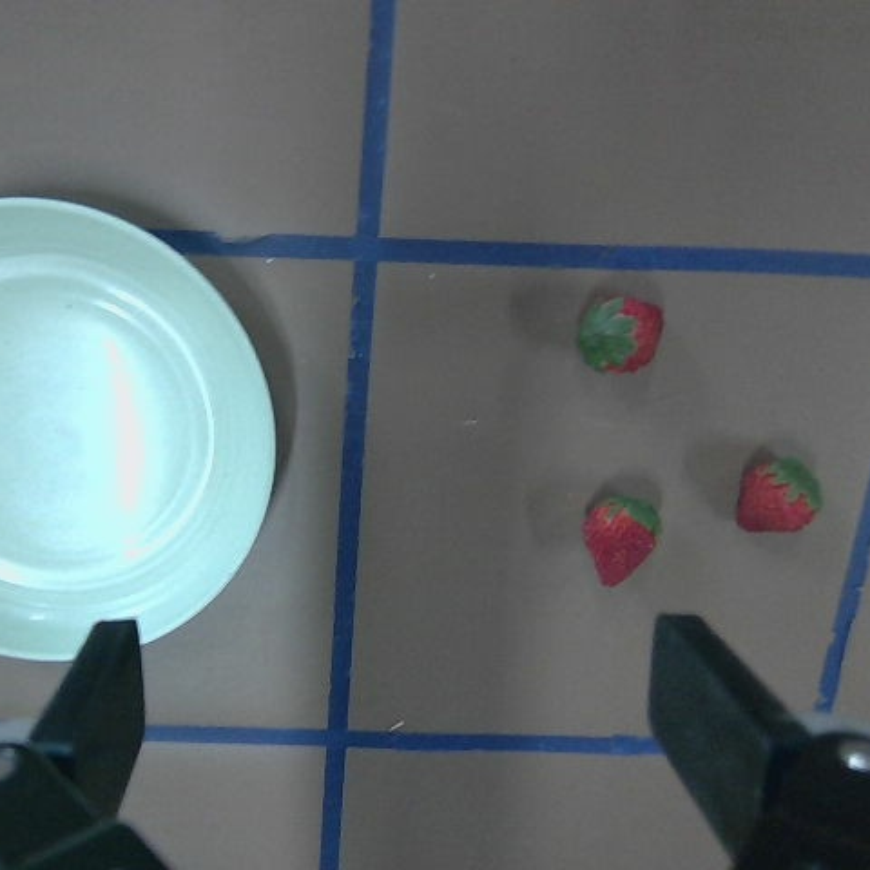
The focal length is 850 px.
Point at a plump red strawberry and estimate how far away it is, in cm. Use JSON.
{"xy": [622, 526], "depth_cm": 36.5}
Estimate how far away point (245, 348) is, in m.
0.343
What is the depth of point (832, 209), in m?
0.351
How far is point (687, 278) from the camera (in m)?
0.359
